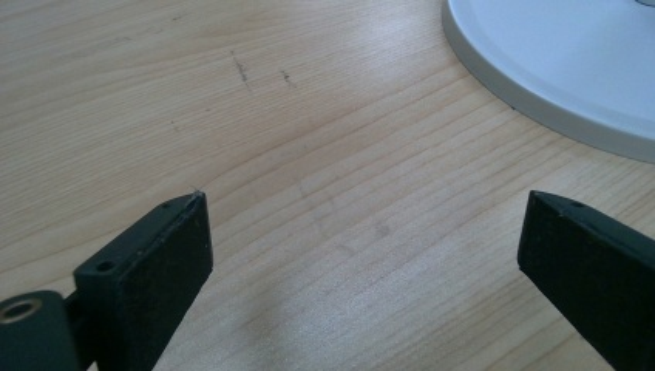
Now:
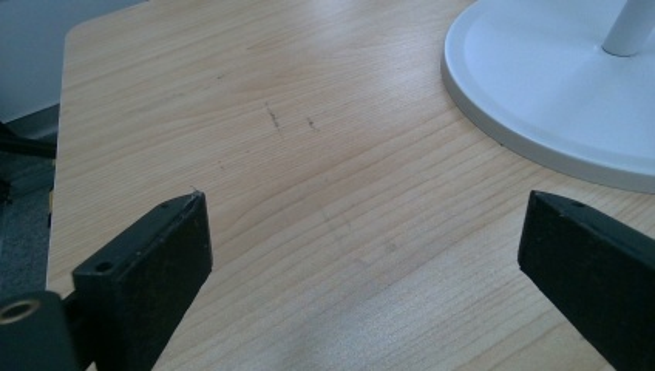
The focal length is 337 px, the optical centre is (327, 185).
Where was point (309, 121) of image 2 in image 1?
[285, 74]
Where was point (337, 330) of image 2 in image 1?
[317, 333]
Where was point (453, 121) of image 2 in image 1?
[456, 78]
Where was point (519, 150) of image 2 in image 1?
[535, 115]
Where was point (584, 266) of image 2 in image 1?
on the gripper
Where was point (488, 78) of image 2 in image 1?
[499, 28]
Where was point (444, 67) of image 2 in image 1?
[446, 15]
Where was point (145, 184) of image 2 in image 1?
[79, 148]
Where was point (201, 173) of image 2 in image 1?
[150, 136]
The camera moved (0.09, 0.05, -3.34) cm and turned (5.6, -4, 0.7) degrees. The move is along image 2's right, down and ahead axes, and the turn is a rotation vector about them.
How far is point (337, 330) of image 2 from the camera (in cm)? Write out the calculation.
Same point in image 1: (317, 333)
Lens distortion: small
Without the rotation = (317, 333) rotated by (-5.6, 4, -0.7) degrees = (343, 374)
Parallax in y = 374 − 330 = 44 px
Pixels from centre = 374 − 185 = 189 px
Depth = (focal length × move down − pixels from centre × move ahead) ÷ parallax = (337 × 0.05 − 189 × (-3.34)) ÷ 44 = (16.85 − (-631.26)) ÷ 44 = 648.11 ÷ 44 = 14.7 cm
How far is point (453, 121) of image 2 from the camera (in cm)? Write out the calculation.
Same point in image 1: (456, 78)
Lens distortion: small
Without the rotation = (456, 78) rotated by (-5.6, 4, -0.7) degrees = (479, 109)
Parallax in x = 479 − 453 = 26 px
Pixels from centre = 479 − 327 = 152 px
Depth = (focal length × move right − pixels from centre × move ahead) ÷ parallax = (337 × 0.09 − 152 × (-3.34)) ÷ 26 = (30.33 − (-507.68)) ÷ 26 = 538.01 ÷ 26 = 20.7 cm
